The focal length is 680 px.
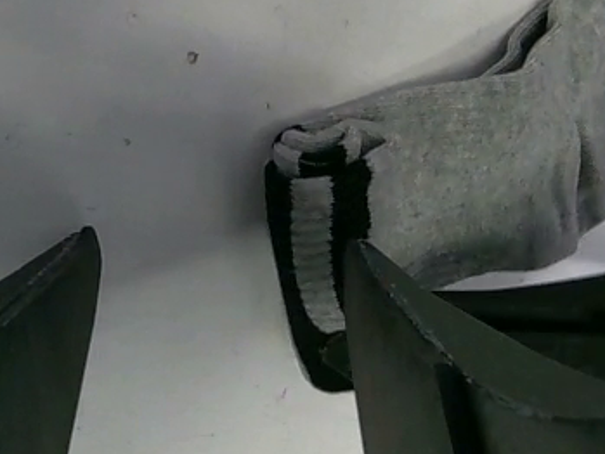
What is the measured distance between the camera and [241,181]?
166mm

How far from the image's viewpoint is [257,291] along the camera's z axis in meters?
0.19

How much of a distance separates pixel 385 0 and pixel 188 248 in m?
0.08

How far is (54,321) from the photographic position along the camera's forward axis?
11.5 cm

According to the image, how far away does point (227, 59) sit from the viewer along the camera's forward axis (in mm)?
146

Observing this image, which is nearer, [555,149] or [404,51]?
[404,51]

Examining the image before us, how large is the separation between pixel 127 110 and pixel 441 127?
8.8 centimetres

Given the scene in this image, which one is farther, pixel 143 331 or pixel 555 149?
pixel 555 149

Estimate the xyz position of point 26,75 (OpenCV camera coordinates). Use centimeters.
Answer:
(-5.2, -2.9, 12.3)

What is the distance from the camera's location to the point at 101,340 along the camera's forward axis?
168mm

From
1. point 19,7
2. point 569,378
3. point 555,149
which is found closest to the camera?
point 569,378

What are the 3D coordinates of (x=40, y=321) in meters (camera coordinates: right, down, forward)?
(-0.042, 0.015, 0.107)

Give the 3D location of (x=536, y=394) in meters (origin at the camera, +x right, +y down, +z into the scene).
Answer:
(0.023, 0.017, 0.072)

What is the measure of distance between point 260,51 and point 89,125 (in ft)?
0.14

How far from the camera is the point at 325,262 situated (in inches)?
6.69

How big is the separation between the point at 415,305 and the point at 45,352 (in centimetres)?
6.0

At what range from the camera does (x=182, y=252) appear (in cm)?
16.8

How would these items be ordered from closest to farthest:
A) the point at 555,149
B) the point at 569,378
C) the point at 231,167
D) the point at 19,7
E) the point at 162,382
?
1. the point at 569,378
2. the point at 19,7
3. the point at 231,167
4. the point at 162,382
5. the point at 555,149

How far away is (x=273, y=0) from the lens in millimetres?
144

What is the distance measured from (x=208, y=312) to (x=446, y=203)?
0.08m

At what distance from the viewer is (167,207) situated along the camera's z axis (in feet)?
0.52

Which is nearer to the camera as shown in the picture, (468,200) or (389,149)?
(389,149)
